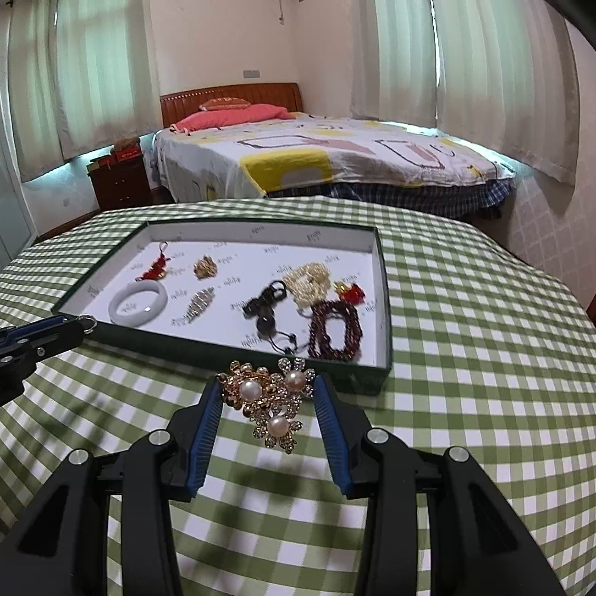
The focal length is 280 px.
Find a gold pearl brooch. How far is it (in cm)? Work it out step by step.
Position in the image: (269, 400)
Endpoints: (222, 384), (299, 407)
Apparent size = sqrt((299 - 222)^2 + (407 - 384)^2) = 80 px
Real size: about 3.5 cm
Depth = focal length * real size / apparent size = 280 * 3.5 / 80 = 12.2 cm
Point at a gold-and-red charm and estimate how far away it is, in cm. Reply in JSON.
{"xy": [350, 295], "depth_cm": 25.5}
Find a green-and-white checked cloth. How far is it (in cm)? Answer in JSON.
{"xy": [504, 369], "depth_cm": 18.3}
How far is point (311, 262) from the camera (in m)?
0.298
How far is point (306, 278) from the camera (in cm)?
28.3
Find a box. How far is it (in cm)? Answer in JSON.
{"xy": [254, 253], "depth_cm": 34.3}
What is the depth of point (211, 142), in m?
0.790
